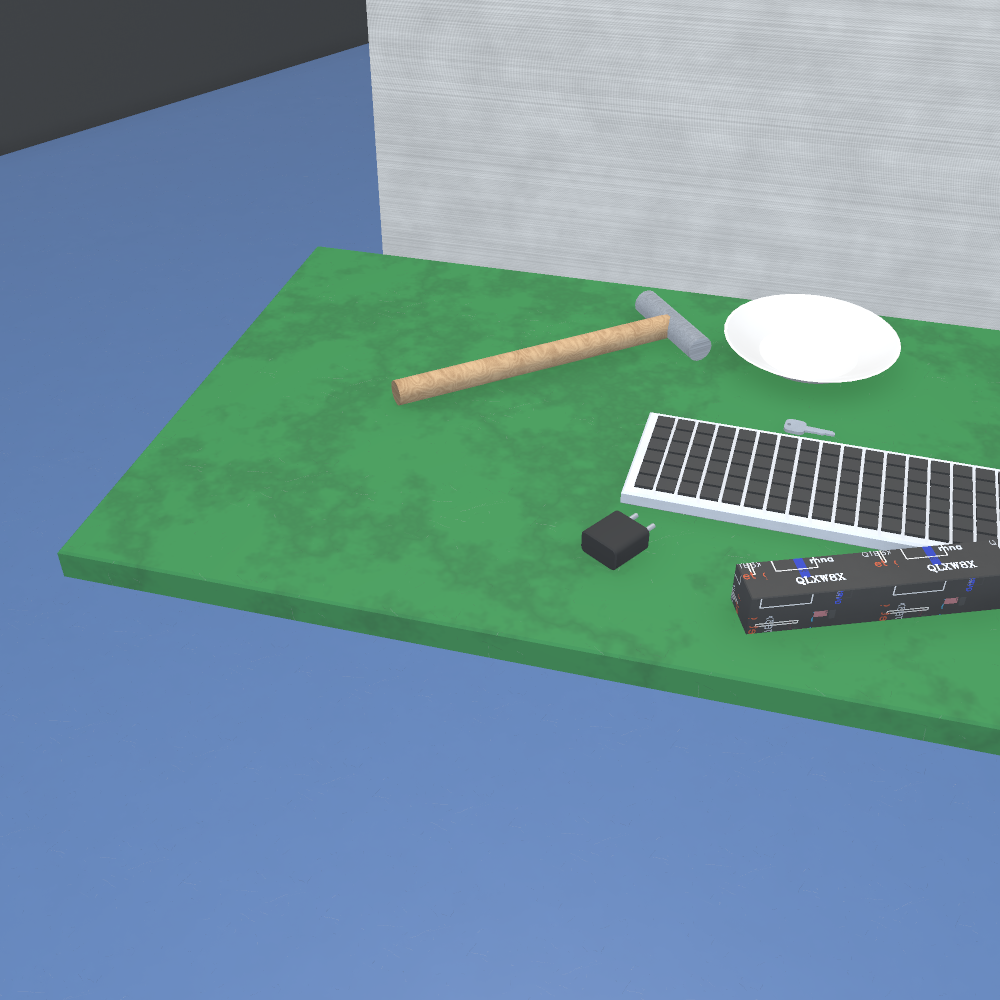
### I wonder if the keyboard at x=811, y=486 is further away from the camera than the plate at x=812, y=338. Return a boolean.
false

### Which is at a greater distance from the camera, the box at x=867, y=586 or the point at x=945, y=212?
The more distant is the point at x=945, y=212.

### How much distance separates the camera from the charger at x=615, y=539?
About 0.97 m.

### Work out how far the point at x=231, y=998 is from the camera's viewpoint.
It's roughly 1.45 m from the lens.

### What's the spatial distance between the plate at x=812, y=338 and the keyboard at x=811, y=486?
Estimated: 0.28 m.

